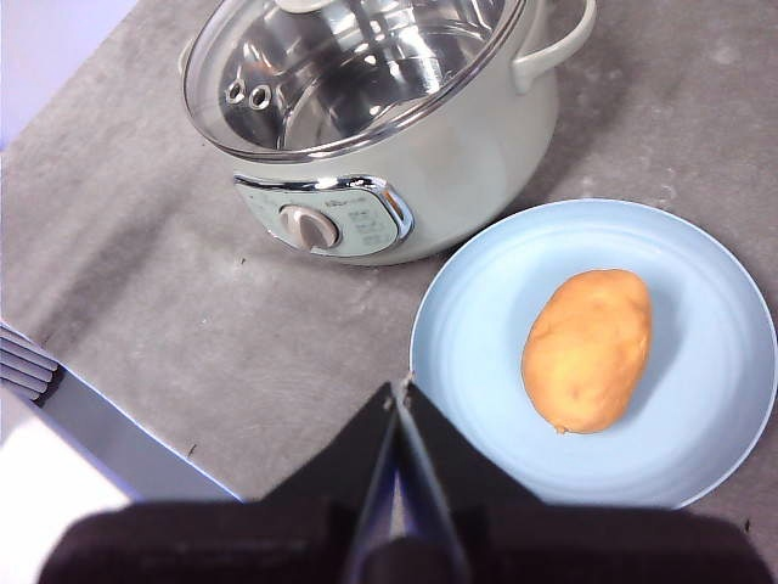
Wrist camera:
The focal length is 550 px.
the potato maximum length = 94 millimetres
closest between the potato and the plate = the potato
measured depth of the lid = 467 millimetres
